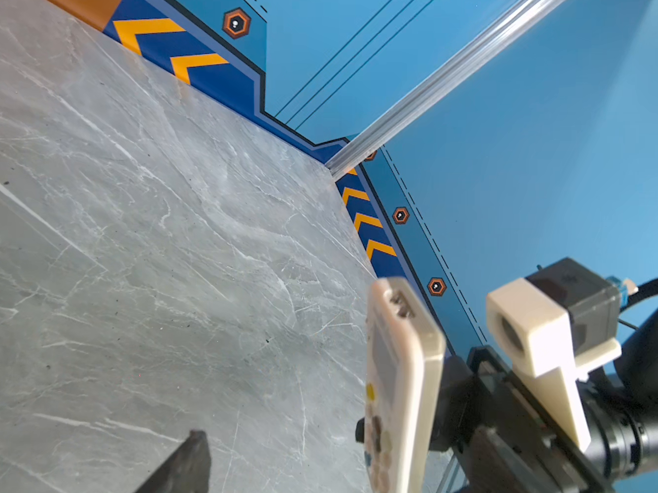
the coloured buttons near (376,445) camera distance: 158 millimeters
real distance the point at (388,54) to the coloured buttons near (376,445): 739 millimeters
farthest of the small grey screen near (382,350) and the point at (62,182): the point at (62,182)
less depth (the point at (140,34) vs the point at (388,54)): the point at (140,34)
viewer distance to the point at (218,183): 482 millimeters
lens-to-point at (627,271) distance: 615 millimeters
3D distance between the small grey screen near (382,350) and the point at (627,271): 734 millimeters
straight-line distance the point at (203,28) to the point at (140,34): 88 millimeters
